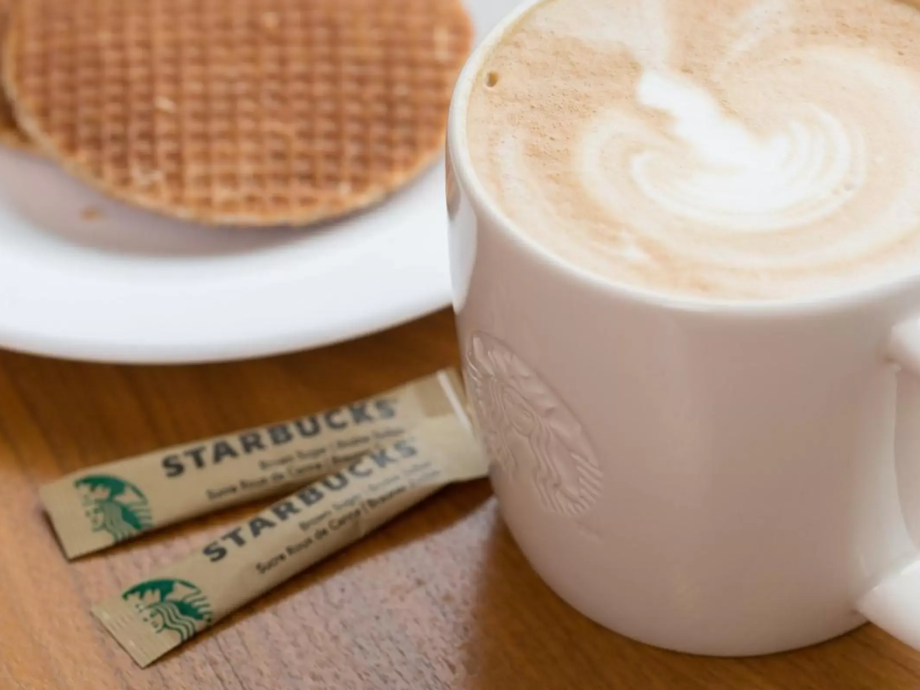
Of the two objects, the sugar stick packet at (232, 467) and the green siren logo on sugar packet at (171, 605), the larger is the sugar stick packet.
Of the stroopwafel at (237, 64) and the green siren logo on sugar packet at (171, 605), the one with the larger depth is the stroopwafel.
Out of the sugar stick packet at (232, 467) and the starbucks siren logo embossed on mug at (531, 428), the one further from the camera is the sugar stick packet.
